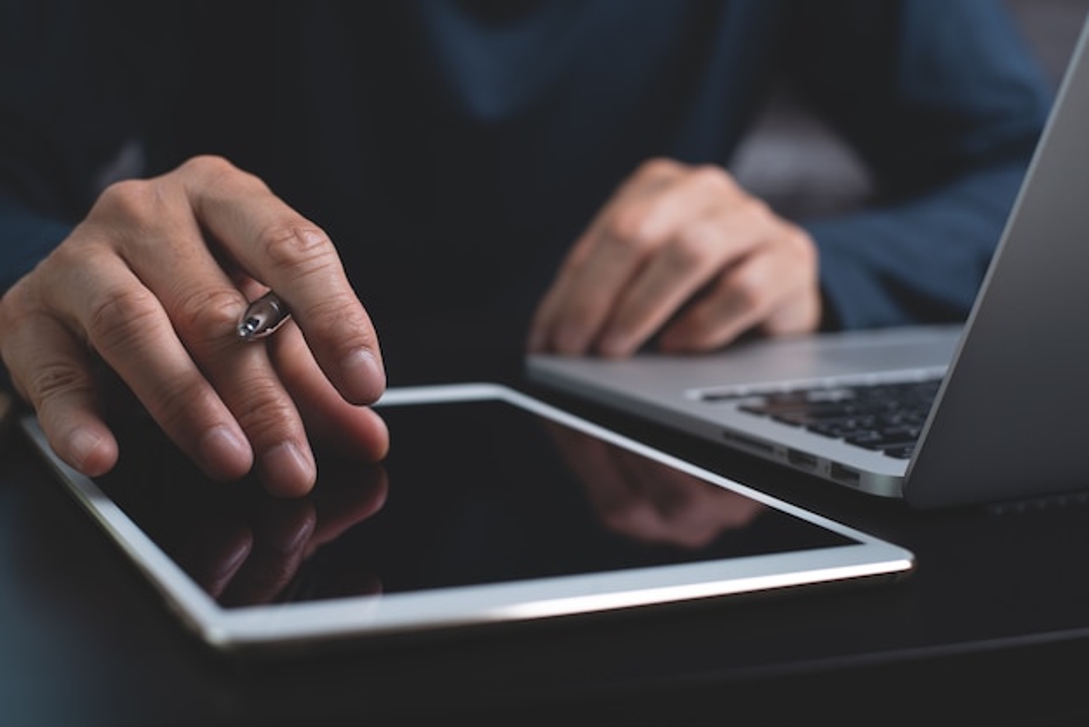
How much distance separates the camera from the laptop keyboard at (856, 413)? I need it in cm. -> 55.1
How much distance separates the camera from point (1068, 341)? I need it in cm. -> 44.0
How much distance separates the camera from the digital tablet at (454, 531)? I need it in cm. -> 42.8
How much distance separates the camera from point (999, 433)? I need it in cm. -> 44.0
How much distance separates the camera from point (260, 618)? I need it in cm. -> 36.8
How much distance separates the camera from point (399, 606)? I need it in cm. -> 37.7
how far apart the digital tablet at (454, 531) and the laptop keyboard at (856, 413)
I need it in cm. -> 17.5
